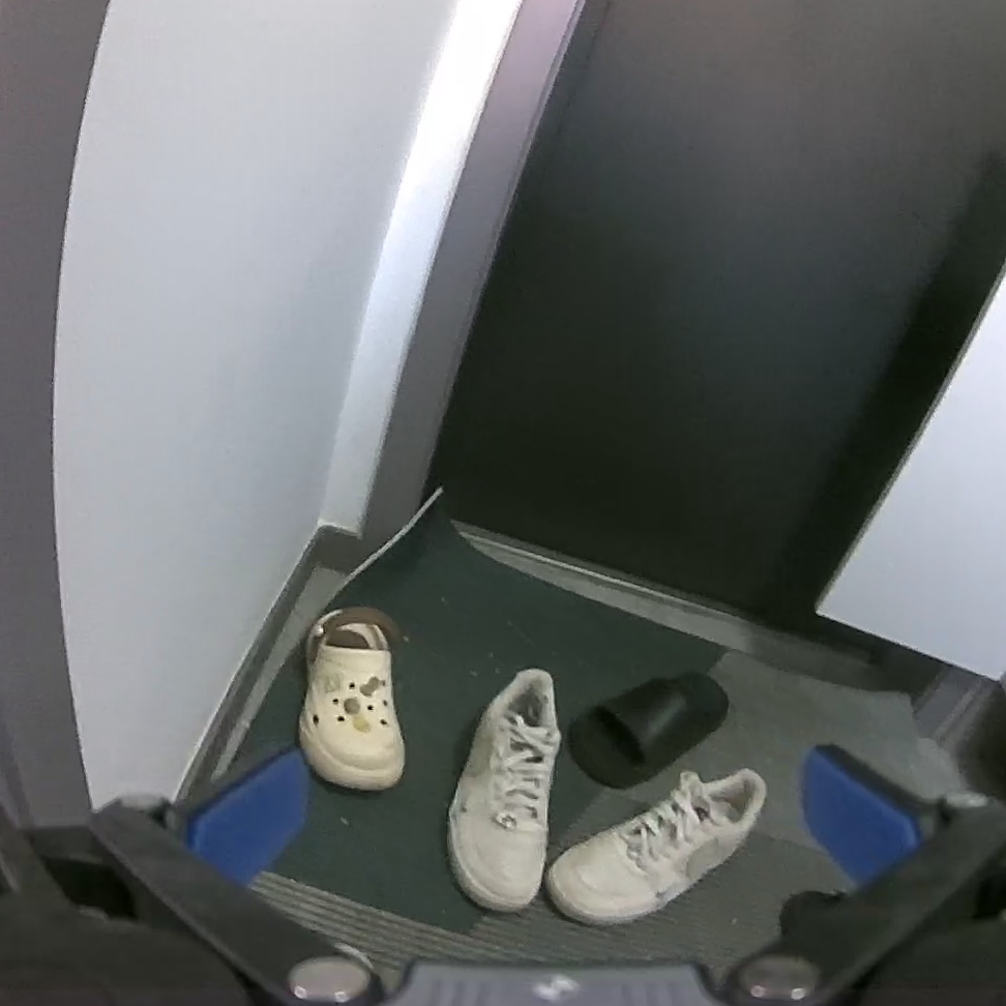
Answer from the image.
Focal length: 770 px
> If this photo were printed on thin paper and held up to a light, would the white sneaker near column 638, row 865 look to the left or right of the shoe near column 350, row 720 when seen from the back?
left
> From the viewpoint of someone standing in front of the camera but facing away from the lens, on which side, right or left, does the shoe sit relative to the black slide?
left
